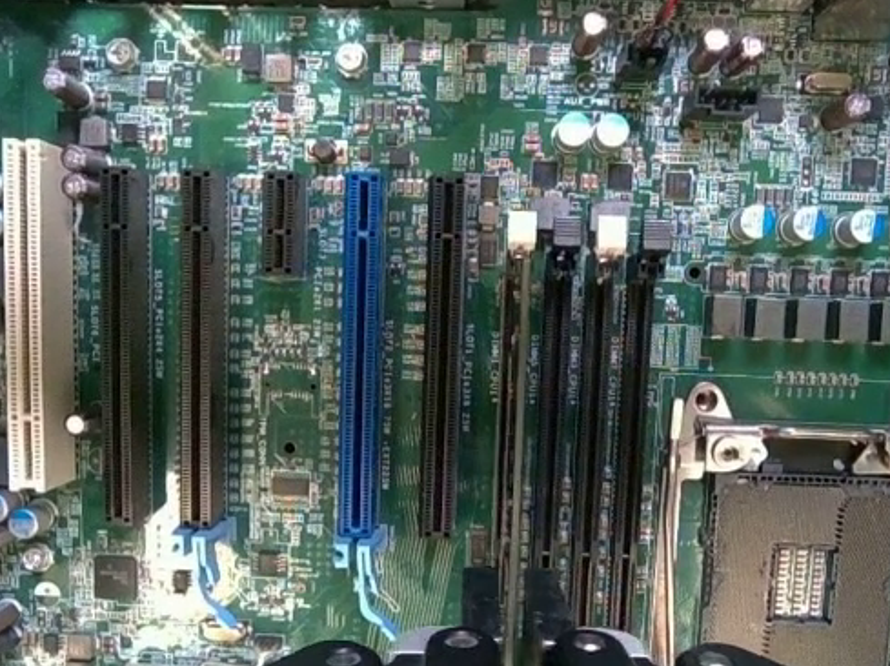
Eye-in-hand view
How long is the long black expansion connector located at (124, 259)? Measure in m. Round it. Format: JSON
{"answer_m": 0.09}
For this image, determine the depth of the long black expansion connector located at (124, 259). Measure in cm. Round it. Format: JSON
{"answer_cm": 17}
